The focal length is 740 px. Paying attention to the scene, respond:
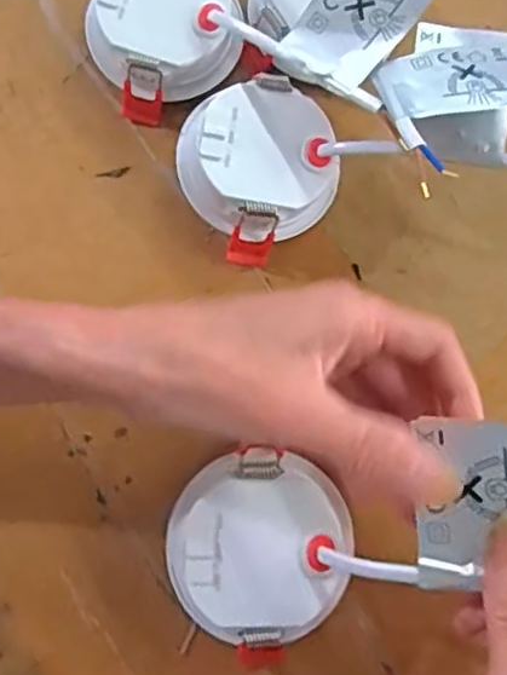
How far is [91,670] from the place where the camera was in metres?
0.312

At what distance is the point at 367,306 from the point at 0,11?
0.806ft

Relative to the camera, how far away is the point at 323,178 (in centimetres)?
31.4

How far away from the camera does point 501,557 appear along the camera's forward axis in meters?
0.239

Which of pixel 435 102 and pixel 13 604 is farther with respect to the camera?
pixel 13 604

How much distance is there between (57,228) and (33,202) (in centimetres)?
1.8

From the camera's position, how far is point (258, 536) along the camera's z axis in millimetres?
287

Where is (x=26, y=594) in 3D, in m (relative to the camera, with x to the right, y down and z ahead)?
(-0.091, 0.102, 0.318)

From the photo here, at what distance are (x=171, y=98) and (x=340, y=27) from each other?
0.090m

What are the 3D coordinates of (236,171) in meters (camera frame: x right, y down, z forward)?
(-0.007, -0.070, 0.306)

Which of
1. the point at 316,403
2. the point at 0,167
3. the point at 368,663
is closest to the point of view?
the point at 316,403

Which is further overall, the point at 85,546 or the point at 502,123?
the point at 85,546

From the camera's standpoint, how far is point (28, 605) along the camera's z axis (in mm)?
317

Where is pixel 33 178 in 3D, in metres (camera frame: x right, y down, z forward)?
(-0.102, -0.074, 0.345)

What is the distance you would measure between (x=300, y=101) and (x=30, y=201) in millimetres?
133

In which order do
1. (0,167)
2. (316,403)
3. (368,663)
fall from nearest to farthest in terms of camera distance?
(316,403), (368,663), (0,167)

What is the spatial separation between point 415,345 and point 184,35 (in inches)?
6.86

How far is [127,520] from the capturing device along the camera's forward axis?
0.321 metres

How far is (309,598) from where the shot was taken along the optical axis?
0.284m

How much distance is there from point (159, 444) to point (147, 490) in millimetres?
19

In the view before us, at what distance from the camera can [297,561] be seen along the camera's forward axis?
0.933ft

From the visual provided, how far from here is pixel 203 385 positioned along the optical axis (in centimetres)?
23.4

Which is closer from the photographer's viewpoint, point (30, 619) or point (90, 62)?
point (30, 619)
